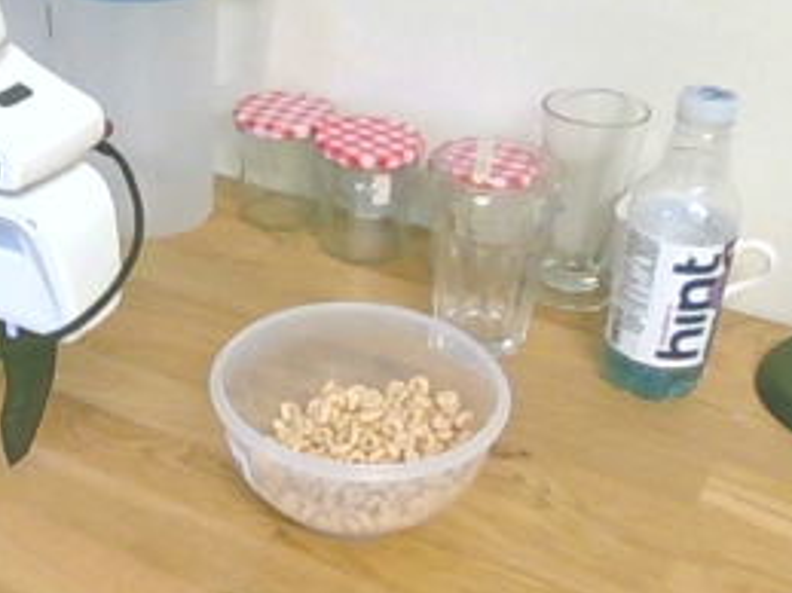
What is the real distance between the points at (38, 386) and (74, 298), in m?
0.090
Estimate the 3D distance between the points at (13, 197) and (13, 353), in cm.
9.9
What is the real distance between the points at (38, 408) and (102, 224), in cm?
12.4
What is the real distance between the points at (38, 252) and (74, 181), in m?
0.035
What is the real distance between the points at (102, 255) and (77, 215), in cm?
2.5
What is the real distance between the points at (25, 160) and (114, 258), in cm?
7.3
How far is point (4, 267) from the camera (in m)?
0.542
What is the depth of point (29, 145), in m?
0.497
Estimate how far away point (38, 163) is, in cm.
49.8
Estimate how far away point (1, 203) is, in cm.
51.2
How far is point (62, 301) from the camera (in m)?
0.528
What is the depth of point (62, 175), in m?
0.523
